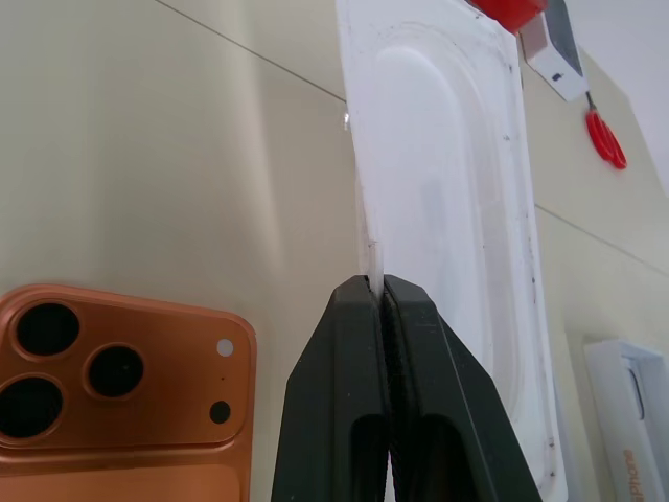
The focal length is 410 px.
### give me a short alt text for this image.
a black gripper holding the edge of a white plastic tray above a pale table with an orange phone nearby.

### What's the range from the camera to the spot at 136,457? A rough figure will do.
12 cm

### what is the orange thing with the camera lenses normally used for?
it's a phone, normally used for calls, messages and taking photos.

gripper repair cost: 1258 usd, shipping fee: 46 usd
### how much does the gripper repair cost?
the gripper repair costs 1258 usd.

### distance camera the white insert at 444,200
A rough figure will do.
15 cm

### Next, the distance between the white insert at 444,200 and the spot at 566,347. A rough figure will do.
23 cm

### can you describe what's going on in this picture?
a dark gripper is pinching the edge of a long white tray or lid over a pale tabletop. an orange phone with several camera lenses lies in the lower left, and a small white box sits at the lower right. up in the top right there's a red item, a white and grey box, and something with red handles.

